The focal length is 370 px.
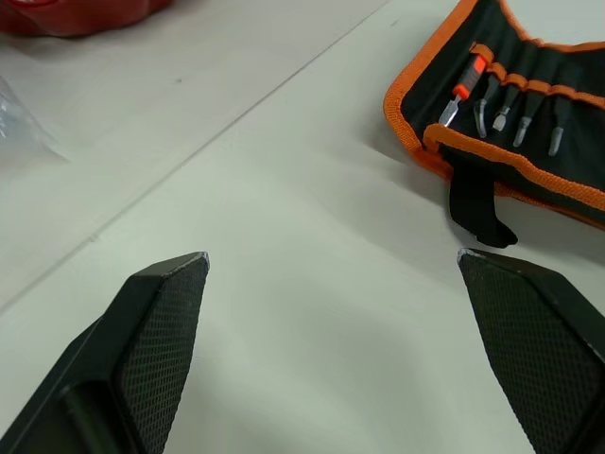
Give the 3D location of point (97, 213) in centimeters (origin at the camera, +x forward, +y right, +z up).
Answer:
(19.0, -10.6, 0.7)

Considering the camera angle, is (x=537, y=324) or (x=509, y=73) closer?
(x=537, y=324)

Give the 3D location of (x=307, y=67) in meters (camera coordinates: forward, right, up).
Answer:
(0.257, 0.003, 0.111)

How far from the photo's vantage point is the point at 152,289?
7.0cm

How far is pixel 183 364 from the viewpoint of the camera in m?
0.08

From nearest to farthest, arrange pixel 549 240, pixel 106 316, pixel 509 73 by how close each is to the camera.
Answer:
pixel 106 316 < pixel 549 240 < pixel 509 73

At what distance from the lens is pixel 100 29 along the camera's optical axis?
28.8cm

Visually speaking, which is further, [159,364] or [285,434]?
[285,434]

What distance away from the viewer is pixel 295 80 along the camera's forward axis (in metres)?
0.25

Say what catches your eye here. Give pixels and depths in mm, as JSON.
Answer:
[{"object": "black strap", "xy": [475, 206], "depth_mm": 180}, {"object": "orange handle", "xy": [462, 88], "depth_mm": 209}]

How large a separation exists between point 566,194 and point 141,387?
0.17m

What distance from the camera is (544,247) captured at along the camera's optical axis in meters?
0.17

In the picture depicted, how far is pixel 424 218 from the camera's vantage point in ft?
0.59

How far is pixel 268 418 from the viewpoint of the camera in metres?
0.12

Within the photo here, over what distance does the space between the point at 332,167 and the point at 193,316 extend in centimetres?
13.0

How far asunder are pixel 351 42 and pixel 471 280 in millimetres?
236

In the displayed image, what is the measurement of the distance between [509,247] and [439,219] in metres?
0.03

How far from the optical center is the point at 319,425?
4.73 inches
